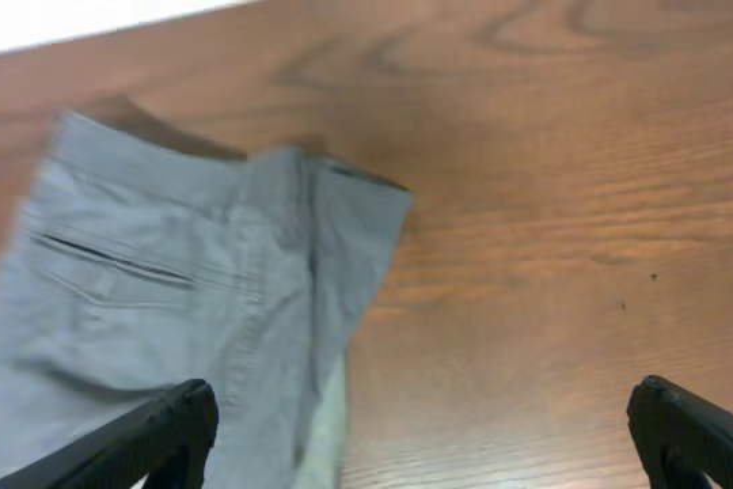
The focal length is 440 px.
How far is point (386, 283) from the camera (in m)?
0.386
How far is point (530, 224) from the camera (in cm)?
39.7
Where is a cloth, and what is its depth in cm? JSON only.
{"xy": [193, 266], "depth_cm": 30.9}
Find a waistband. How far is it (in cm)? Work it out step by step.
Position in the image: (193, 181)
Opposite edges: (54, 136), (236, 191)
Size in pixels = √((236 - 54)² + (191 - 136)²) = 190 px
Actual size ≈ 14.5 cm
Depth = focal length · actual size / size in pixels = 440 · 14.5 / 190 = 33.6 cm
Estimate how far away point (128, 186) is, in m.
0.334
